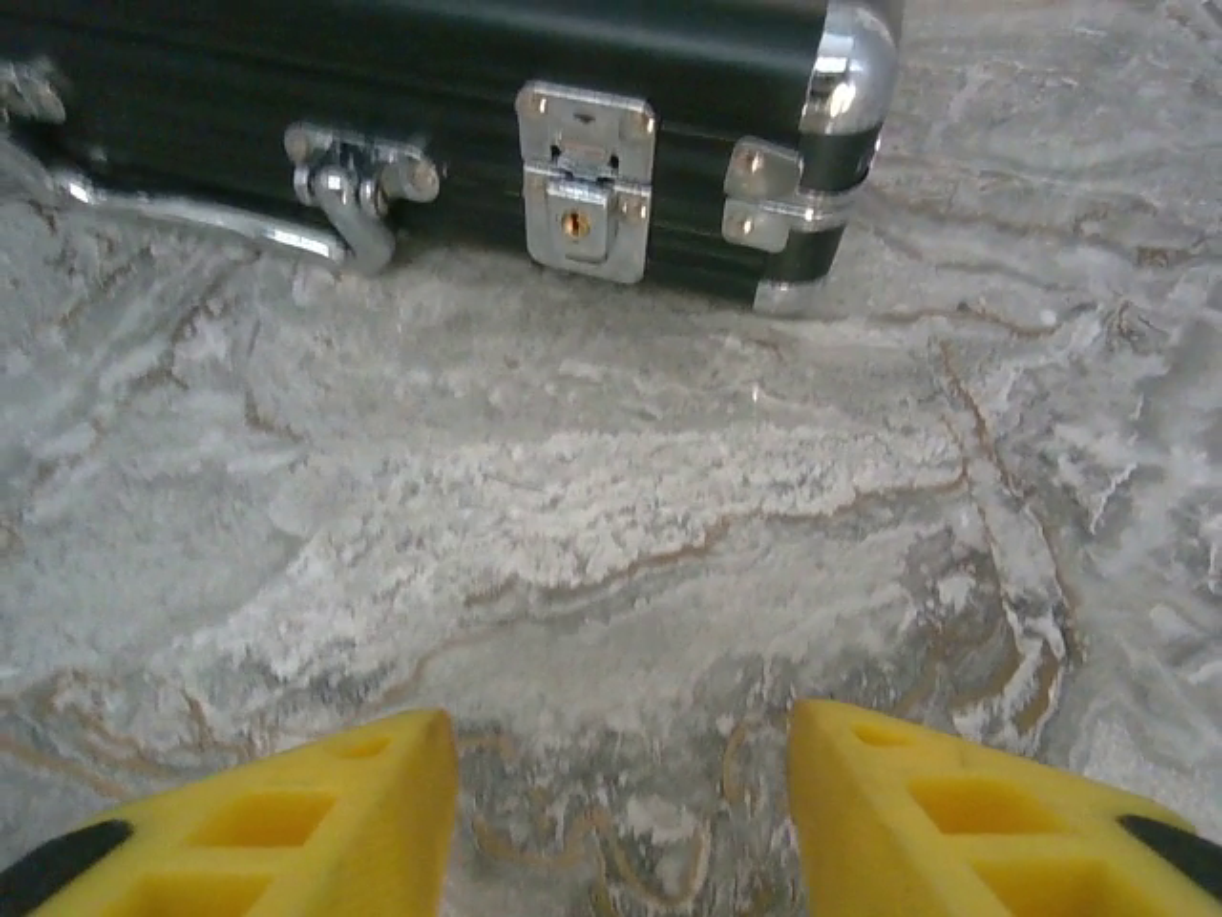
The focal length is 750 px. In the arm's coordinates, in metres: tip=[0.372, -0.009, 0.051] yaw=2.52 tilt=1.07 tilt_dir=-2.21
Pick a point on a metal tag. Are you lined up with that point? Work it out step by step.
Metal tag: at (587, 144)
Going straight down, the gripper lands at: (614, 802)
Gap right in the picture ≈ -0.005 m
Gap up in the picture ≈ 0.106 m
Picture right, in the arm's axes = (cos(yaw), sin(yaw)) = (cos(2.52), sin(2.52)) = (-0.813, 0.582)
Picture up, in the arm's axes = (-sin(yaw), cos(yaw)) = (-0.582, -0.813)
Move = gap right · picture right + gap up · picture up = -0.005 · (-0.813, 0.582) + 0.106 · (-0.582, -0.813) = (-0.058, -0.089) m
Target = tip + move = (0.372, -0.009) + (-0.058, -0.089) = (0.314, -0.098) m
Length of the move = √((-0.058)² + (-0.089)²) = 0.106 m
Lined up (within 0.02 m)? 0.106 ≥ 0.02, so no
